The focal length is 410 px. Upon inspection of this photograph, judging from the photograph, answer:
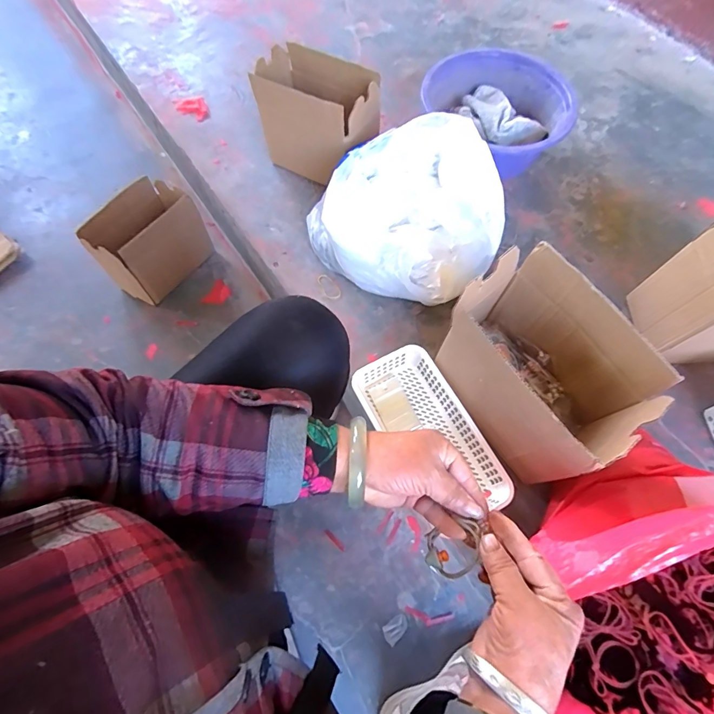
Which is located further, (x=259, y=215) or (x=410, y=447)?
(x=259, y=215)

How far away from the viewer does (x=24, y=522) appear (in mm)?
199

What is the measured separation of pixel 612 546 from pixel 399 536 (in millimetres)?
433

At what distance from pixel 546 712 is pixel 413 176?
2.195ft

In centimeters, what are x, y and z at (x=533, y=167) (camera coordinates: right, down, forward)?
(36.6, -39.2, 84.5)

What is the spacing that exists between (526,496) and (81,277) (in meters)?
1.055

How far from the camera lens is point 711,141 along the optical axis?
0.890 m

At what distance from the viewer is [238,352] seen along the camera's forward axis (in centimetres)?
40.0

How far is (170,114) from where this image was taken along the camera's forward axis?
923 mm

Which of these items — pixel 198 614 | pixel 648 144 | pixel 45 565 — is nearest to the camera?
pixel 45 565

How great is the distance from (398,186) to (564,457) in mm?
480

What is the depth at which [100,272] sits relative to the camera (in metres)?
0.970

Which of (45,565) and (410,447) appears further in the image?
(410,447)

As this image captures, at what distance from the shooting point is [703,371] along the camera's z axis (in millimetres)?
691

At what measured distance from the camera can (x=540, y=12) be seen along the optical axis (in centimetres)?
105.9

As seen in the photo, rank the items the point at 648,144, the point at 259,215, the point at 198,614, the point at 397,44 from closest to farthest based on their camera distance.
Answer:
the point at 198,614, the point at 259,215, the point at 648,144, the point at 397,44

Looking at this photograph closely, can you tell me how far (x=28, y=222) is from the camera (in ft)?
3.472

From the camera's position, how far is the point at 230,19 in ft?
3.409

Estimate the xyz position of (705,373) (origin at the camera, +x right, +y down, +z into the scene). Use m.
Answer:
(0.589, 0.028, 0.689)

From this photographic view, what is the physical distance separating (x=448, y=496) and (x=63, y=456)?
0.894ft

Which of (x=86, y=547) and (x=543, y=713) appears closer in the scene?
(x=86, y=547)

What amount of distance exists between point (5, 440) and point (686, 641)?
628mm

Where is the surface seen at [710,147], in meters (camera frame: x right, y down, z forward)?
(0.767, -0.455, 0.885)
